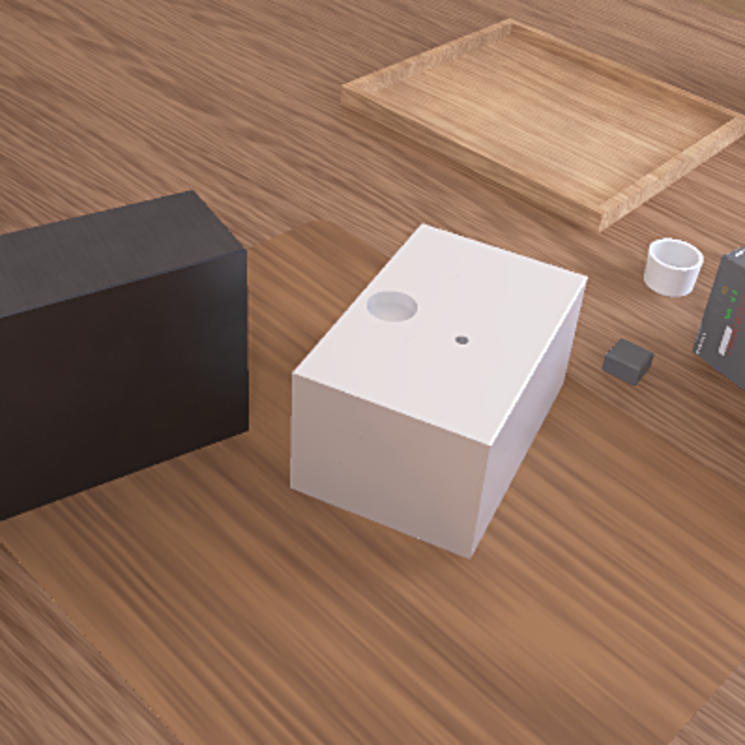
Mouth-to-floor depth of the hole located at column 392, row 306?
Around 8 mm.
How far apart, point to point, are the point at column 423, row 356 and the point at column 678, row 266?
Around 264 mm.
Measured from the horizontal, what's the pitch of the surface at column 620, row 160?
Around 0°.
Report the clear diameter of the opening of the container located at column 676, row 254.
Around 30 mm.
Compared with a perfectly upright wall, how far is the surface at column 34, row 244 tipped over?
Around 90°.
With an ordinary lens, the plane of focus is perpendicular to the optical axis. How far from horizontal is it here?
Around 49°.
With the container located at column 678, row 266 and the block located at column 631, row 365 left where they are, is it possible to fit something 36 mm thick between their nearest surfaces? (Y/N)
Y.
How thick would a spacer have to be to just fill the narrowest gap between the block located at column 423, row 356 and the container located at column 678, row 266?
Around 115 mm.
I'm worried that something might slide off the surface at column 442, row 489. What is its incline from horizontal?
Around 90°.
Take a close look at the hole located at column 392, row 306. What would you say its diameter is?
Around 25 mm.
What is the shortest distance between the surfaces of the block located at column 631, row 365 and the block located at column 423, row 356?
Around 26 mm.
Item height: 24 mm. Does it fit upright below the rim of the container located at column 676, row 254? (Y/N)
N.
